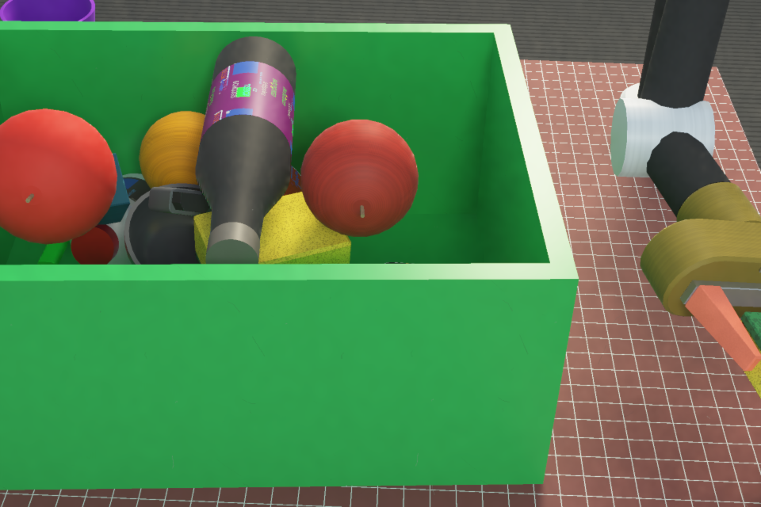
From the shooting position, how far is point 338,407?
26.25 inches

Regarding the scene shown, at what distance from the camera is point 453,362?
25.47 inches

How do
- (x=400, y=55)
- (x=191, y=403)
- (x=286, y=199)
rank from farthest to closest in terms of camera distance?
(x=400, y=55) > (x=286, y=199) > (x=191, y=403)

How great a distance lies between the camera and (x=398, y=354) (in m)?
0.641

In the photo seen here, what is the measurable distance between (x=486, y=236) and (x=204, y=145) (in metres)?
0.266

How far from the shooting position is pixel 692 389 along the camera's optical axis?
0.787 metres

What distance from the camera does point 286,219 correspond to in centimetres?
72.9

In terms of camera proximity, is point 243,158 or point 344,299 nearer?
point 344,299

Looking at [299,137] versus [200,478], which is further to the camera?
[299,137]

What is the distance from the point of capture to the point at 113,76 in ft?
2.777

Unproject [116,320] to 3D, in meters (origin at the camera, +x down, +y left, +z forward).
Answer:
(0.037, 0.145, 0.618)

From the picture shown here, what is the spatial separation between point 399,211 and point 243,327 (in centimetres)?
13.1

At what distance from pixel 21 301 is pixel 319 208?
7.30 inches

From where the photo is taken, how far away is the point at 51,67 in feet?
2.756

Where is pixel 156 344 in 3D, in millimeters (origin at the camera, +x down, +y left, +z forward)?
(51, 126, 630)

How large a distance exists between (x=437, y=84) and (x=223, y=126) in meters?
0.216

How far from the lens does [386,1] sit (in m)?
3.177

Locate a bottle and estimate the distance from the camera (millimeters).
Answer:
(246, 145), 690 millimeters
